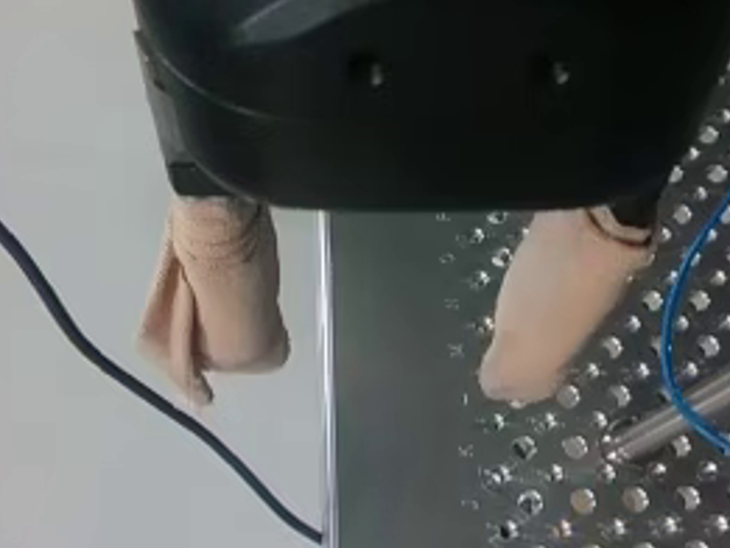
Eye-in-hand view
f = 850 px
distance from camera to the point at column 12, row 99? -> about 0.373 meters
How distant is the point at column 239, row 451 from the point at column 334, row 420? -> about 0.042 meters
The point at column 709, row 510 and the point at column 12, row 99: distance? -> about 0.333 meters
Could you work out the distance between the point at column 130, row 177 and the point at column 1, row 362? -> about 0.092 meters
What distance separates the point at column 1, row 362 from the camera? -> about 0.332 meters
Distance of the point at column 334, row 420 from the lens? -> about 0.323 meters
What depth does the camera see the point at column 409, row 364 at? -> about 0.334 meters
